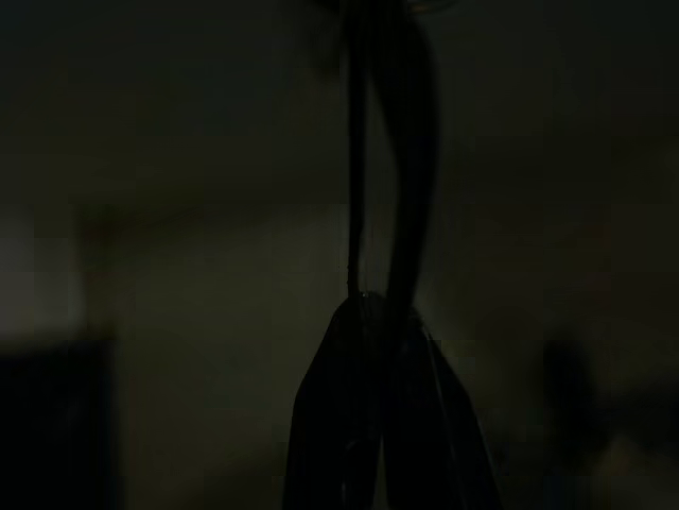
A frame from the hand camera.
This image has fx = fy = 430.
Depth comparison of the surface at (476,346) and the surface at (57,268): the farther is the surface at (476,346).
The depth of the surface at (115,210) is eight hundred forty millimetres.
The distance from the camera to the surface at (207,216) is eight hundred eighty-seven millimetres.
The 3D distance between the surface at (115,210) and the surface at (242,286) comes to two hundred eighty-six millimetres.
The depth of the surface at (198,305) is eight hundred ninety millimetres.
From the surface at (57,268) to the surface at (198,305) it is two hundred seventy-eight millimetres.
